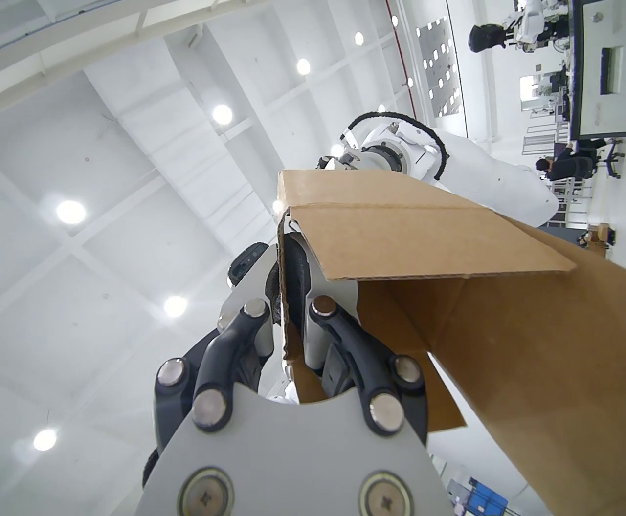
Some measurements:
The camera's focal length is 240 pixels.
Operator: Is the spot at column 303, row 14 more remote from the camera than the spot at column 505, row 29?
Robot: yes
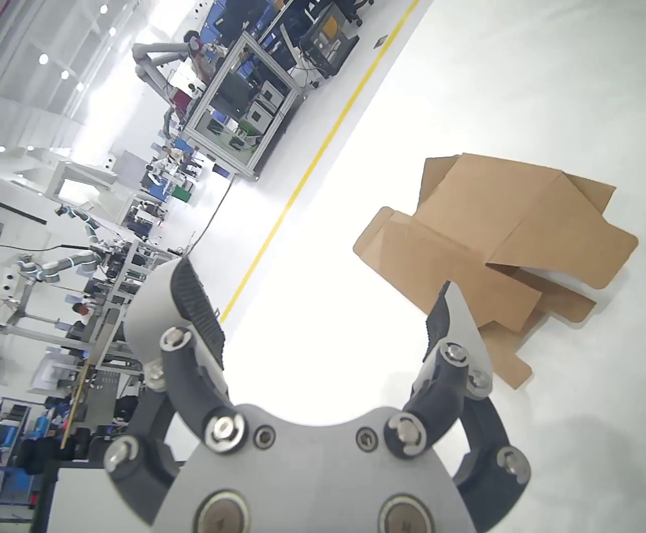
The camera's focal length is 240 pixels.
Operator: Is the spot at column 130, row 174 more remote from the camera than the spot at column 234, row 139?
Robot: yes
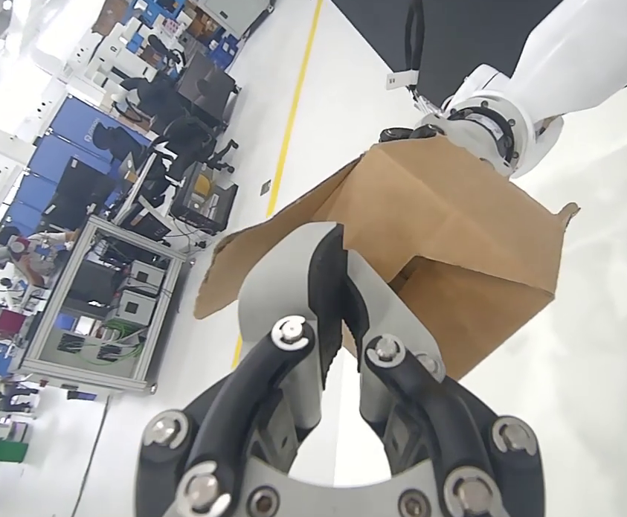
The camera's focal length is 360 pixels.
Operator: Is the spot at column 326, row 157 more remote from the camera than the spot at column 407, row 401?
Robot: yes
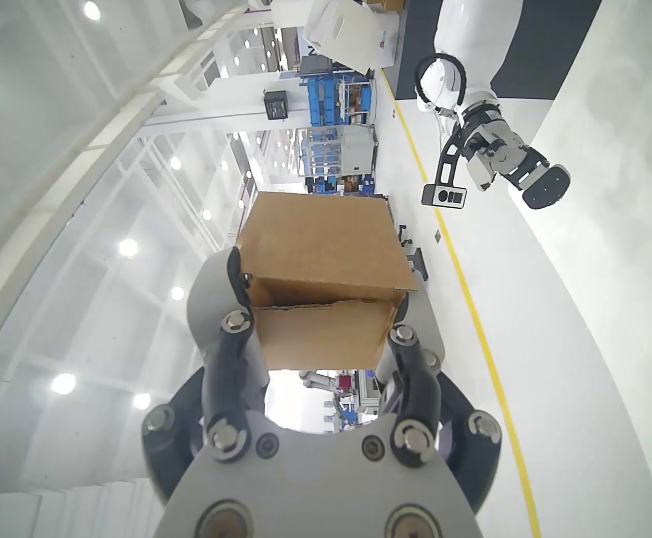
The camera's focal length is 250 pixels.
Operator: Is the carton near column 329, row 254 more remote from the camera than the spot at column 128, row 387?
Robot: no
